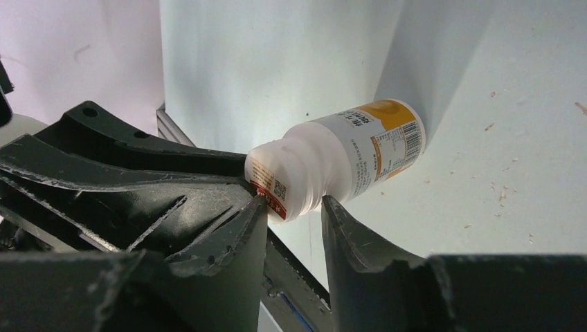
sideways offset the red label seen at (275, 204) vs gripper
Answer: Left by 1 cm.
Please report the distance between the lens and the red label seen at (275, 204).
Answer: ~14 cm.
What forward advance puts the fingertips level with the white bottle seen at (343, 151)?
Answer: ~2 cm.
